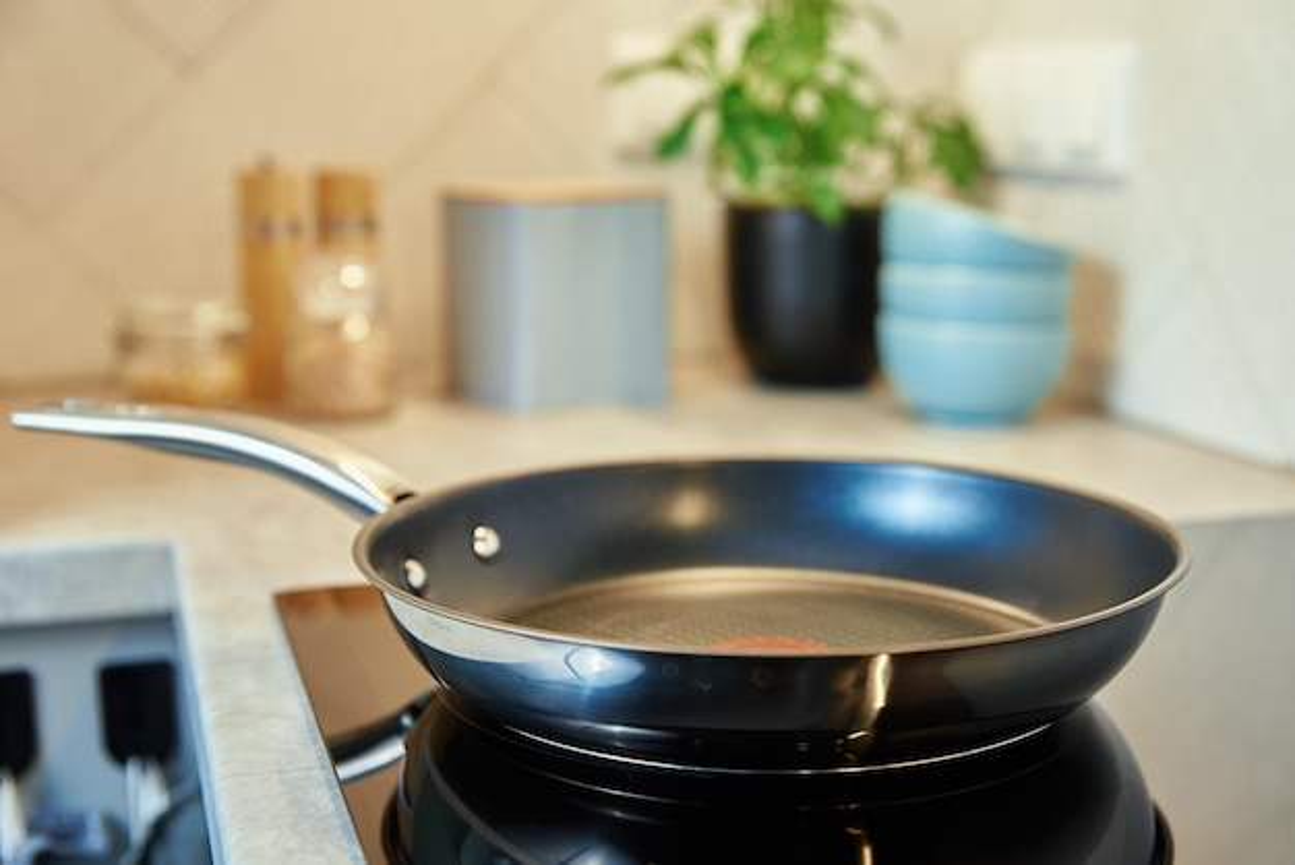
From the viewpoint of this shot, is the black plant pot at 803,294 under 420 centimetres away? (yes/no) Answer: yes
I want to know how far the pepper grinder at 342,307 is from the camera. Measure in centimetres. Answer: 175 centimetres
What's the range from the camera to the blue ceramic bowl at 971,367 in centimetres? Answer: 175 centimetres
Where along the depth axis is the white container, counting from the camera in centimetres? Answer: 180 centimetres
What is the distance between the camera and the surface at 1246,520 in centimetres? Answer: 155 centimetres
